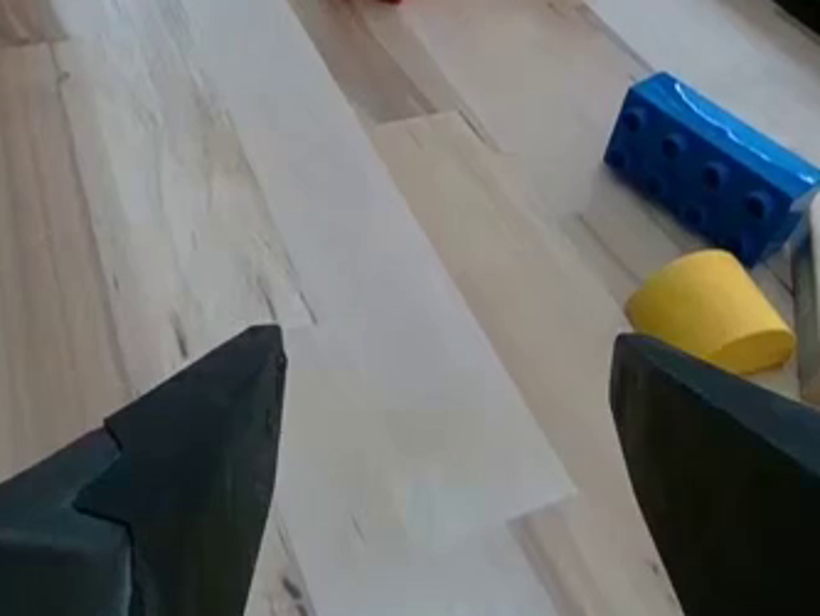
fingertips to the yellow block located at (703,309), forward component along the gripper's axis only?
About 10.2 centimetres.

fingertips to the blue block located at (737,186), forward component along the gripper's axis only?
About 14.0 centimetres.

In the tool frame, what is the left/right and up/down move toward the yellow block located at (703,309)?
Right by 7.8 centimetres / down by 4.2 centimetres.

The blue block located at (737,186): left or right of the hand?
Right.

